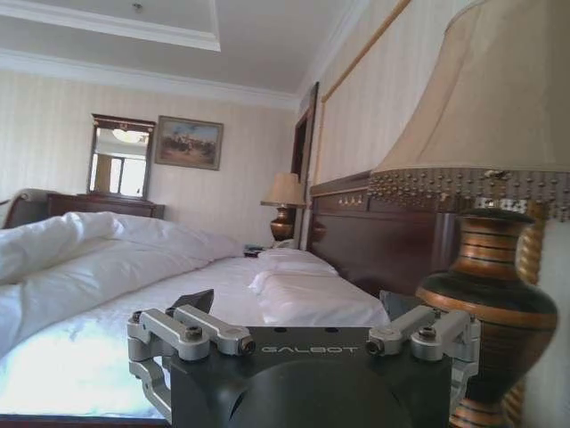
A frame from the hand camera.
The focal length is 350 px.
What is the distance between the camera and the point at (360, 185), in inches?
Maybe 68.0 in.

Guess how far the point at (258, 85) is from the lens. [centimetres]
Roughly 434.0 cm from the viewpoint.

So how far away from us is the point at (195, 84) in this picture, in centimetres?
The camera is 438.6 cm from the point at (195, 84).

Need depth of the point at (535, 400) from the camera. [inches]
That's 28.3 in.

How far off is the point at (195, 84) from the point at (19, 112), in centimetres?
Close to 211.1 cm.

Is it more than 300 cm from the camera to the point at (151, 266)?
Nope

